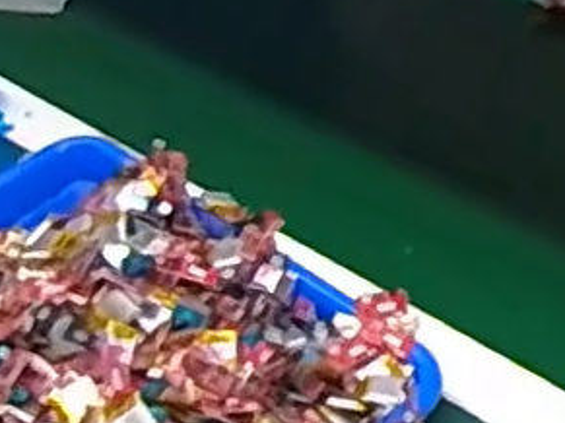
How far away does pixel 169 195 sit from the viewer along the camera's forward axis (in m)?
0.717

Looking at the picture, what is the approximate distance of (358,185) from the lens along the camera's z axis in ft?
3.980

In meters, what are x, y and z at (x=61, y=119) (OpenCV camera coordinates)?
(-0.151, -0.063, 0.875)

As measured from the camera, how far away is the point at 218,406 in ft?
1.913

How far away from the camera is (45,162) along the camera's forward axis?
2.582ft

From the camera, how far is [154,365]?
1.969 ft

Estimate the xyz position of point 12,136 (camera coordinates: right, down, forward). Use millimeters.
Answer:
(-179, -49, 856)

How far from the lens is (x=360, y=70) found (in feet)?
5.832

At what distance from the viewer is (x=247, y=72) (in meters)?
1.821

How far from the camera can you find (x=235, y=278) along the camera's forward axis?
633 mm

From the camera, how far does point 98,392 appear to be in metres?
0.590

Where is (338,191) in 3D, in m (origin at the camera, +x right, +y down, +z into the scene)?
(0.058, -0.020, 1.220)
